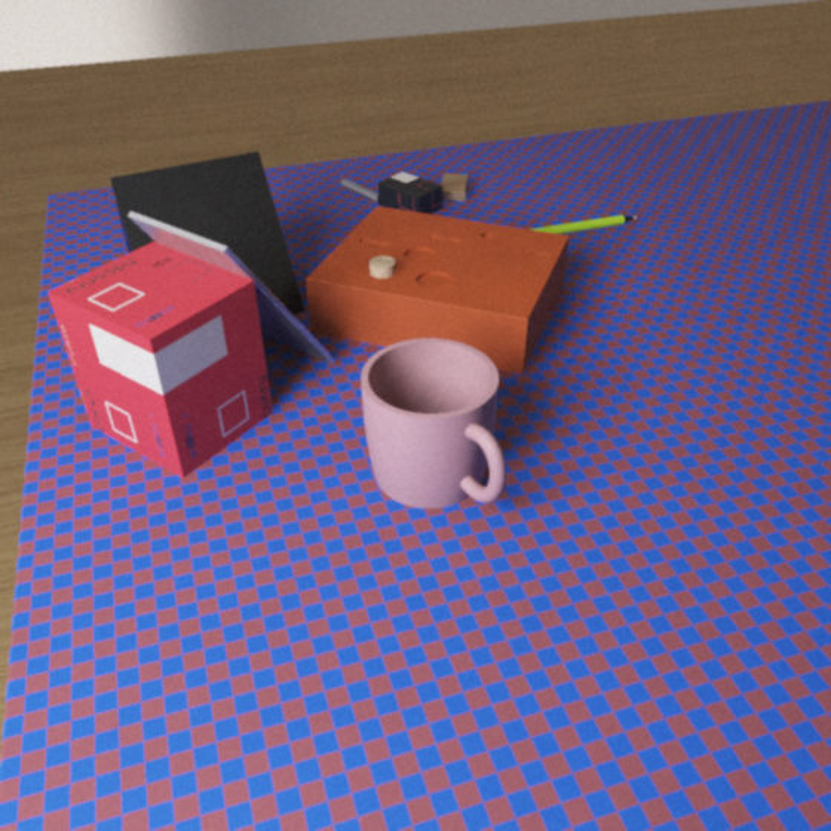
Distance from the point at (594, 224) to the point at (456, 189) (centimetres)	16
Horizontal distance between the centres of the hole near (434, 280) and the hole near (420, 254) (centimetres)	5
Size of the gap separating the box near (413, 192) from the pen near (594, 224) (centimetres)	10
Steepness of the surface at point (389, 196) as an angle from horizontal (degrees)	89
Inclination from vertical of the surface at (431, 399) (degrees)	5
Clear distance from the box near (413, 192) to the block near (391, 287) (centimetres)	9
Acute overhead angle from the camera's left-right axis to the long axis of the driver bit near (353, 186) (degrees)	48
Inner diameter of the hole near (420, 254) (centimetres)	3
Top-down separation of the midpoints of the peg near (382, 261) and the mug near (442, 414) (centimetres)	19
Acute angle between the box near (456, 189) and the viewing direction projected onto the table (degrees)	7
